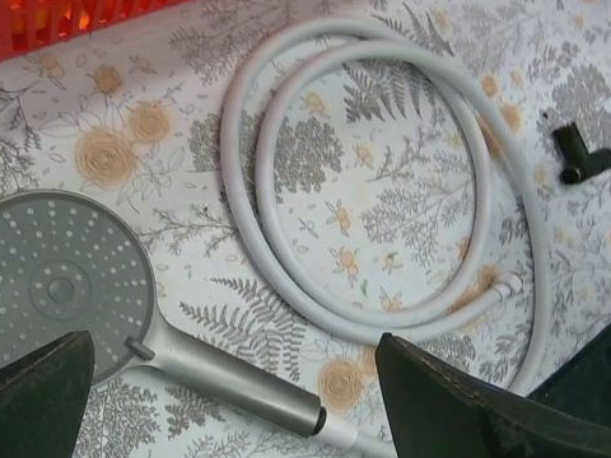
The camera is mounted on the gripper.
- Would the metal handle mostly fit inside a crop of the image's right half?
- no
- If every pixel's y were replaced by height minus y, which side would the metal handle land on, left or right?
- left
